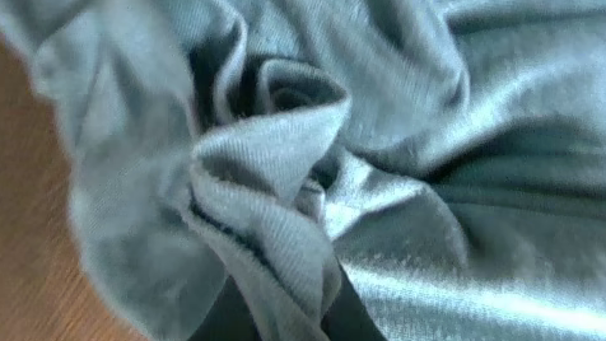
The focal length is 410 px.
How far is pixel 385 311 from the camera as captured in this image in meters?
0.12

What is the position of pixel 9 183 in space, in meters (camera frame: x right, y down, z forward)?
(-0.104, 0.005, 0.141)

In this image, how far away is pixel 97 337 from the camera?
0.520 ft

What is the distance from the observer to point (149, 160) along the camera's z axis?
119 millimetres

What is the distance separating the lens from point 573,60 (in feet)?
0.34

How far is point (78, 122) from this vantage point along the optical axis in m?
0.12

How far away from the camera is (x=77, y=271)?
149 millimetres

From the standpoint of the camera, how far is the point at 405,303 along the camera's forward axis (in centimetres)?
11.8

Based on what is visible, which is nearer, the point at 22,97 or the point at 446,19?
the point at 446,19

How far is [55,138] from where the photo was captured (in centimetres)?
13.1

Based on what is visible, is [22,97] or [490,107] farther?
[22,97]

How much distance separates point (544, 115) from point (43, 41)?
0.14 metres

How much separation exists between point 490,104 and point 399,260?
48 millimetres

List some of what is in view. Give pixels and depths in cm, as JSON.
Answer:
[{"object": "T-shirt", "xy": [494, 141], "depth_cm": 11.3}]

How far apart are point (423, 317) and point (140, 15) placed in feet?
0.38

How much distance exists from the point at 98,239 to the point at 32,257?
4.2cm

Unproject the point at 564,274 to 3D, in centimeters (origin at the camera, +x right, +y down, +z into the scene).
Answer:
(6.9, 2.8, 11.1)
